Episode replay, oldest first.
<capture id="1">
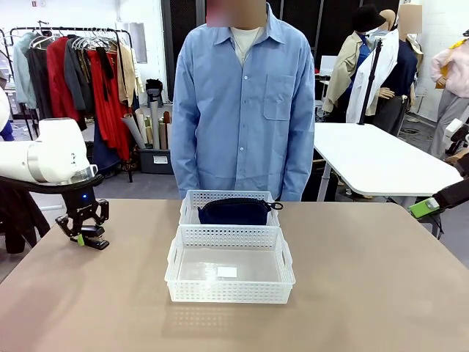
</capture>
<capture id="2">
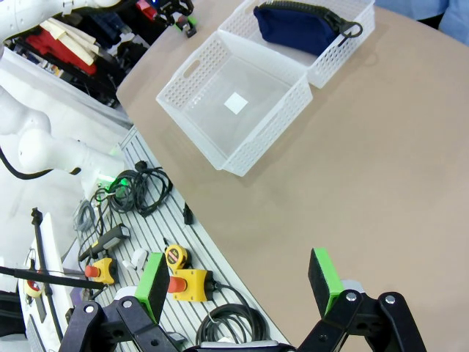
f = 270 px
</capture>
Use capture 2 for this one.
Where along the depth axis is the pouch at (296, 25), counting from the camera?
440 millimeters
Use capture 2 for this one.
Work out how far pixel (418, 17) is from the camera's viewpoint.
405 millimeters
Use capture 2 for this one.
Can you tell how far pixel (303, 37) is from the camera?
451 millimeters
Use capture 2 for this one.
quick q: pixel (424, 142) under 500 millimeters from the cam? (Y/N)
Y
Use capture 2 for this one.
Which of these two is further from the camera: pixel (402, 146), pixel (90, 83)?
pixel (90, 83)
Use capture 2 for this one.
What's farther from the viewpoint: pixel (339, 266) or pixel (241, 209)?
pixel (241, 209)
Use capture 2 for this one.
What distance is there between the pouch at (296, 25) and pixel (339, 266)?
431 millimeters
